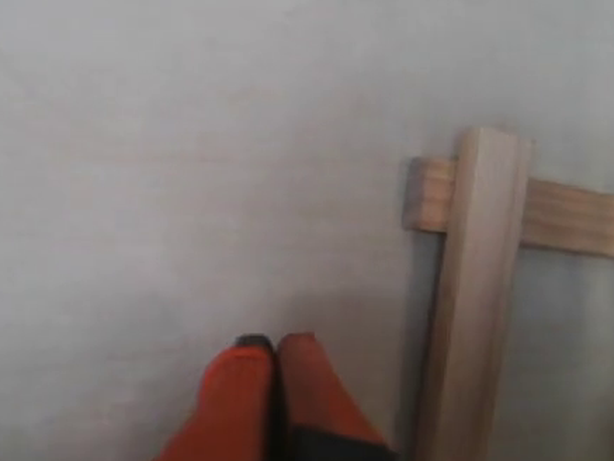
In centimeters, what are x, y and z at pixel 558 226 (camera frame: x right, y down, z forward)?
(6.9, -0.1, 19.5)

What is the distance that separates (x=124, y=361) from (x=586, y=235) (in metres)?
0.134

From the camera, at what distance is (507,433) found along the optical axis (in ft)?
0.630

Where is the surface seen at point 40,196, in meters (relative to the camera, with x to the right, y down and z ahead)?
(-0.051, -0.007, 0.129)

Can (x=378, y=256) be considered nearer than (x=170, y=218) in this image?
No

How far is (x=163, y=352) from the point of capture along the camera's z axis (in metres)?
0.142

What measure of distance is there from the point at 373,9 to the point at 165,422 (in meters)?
0.107

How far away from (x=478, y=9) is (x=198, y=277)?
0.107m

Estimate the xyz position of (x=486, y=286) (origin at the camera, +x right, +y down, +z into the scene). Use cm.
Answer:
(4.4, 1.3, 17.3)

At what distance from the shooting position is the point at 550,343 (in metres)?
0.201

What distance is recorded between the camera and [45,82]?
129 mm

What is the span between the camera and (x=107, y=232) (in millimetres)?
136

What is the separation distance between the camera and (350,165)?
16.6 cm

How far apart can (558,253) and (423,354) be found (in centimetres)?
5.6

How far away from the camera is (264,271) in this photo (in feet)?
0.505

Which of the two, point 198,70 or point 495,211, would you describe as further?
point 495,211

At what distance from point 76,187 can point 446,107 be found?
0.321 feet

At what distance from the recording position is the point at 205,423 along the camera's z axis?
0.284ft

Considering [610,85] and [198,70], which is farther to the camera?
[610,85]

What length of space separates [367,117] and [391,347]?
0.186ft

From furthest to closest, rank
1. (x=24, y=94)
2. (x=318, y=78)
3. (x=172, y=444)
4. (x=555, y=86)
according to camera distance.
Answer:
(x=555, y=86) → (x=318, y=78) → (x=24, y=94) → (x=172, y=444)

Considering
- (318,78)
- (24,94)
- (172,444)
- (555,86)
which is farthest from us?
(555,86)

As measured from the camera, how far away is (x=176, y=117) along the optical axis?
5.62 inches
